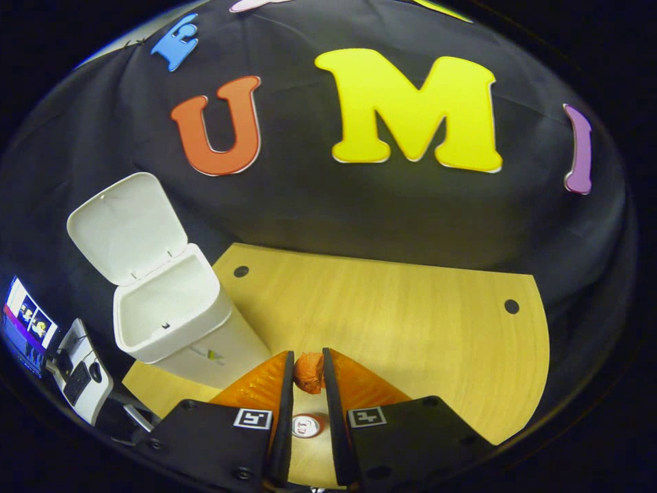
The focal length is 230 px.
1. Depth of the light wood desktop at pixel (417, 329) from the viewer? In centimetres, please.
About 46.8 cm
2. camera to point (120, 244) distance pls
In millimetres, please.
About 260 mm
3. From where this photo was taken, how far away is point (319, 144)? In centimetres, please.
About 44.4 cm
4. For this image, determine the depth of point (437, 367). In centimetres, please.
About 37.3 cm
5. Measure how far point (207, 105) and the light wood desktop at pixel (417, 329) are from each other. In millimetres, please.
About 845 mm
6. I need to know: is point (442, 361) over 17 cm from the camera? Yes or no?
Yes
